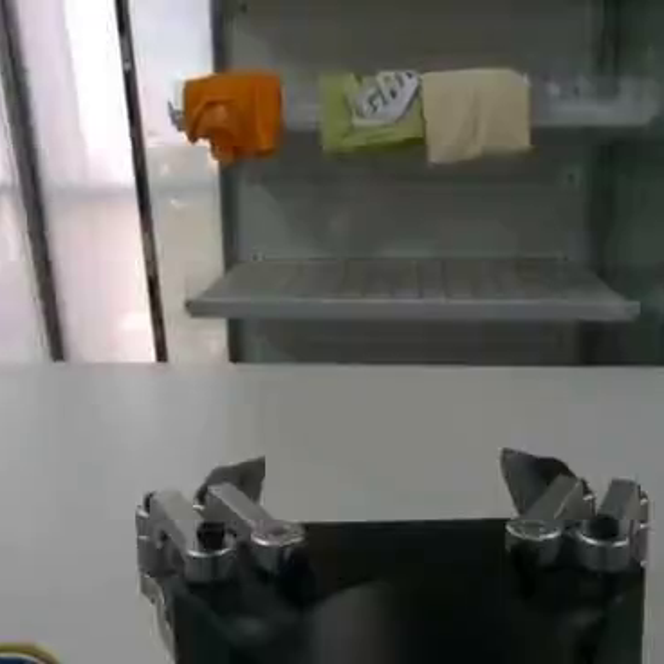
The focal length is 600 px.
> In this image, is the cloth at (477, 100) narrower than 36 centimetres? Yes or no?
yes
